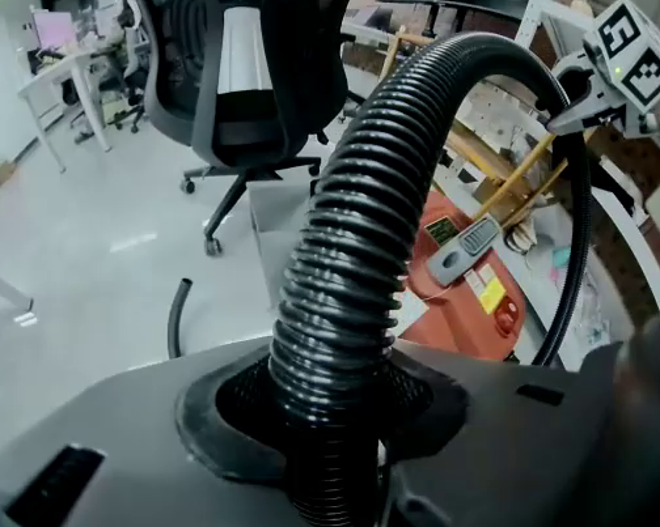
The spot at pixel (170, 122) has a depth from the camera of 28.2 cm.
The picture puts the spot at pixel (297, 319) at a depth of 6.5 cm.
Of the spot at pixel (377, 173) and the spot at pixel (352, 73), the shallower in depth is the spot at pixel (377, 173).
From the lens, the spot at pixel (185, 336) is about 48.7 cm away.
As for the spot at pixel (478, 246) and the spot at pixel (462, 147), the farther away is the spot at pixel (462, 147).
